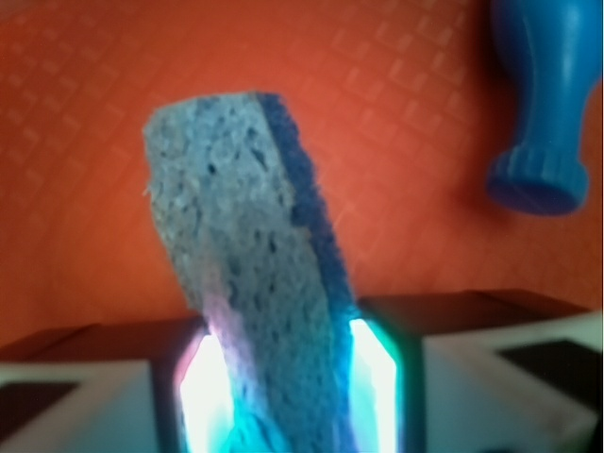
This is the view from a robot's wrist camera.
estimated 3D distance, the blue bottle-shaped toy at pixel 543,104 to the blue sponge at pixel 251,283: 2.6 inches
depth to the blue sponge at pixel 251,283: 2.5 inches
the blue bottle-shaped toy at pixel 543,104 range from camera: 2.1 inches
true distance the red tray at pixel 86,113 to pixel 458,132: 3.6 inches
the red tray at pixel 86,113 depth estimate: 2.9 inches
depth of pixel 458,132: 3.0 inches
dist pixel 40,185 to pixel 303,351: 2.9 inches
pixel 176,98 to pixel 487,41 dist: 3.3 inches
